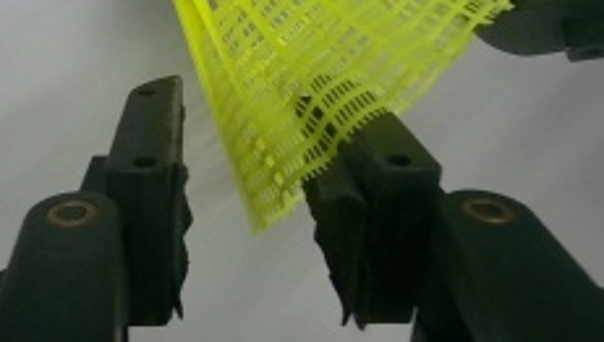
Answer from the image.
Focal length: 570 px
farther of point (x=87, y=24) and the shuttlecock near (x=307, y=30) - Point (x=87, y=24)
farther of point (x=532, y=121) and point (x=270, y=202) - Point (x=532, y=121)
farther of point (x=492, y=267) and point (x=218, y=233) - Point (x=218, y=233)
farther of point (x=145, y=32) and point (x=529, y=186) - Point (x=529, y=186)
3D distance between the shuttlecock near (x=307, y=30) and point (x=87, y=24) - 77 mm
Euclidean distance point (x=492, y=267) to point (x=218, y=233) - 94 mm
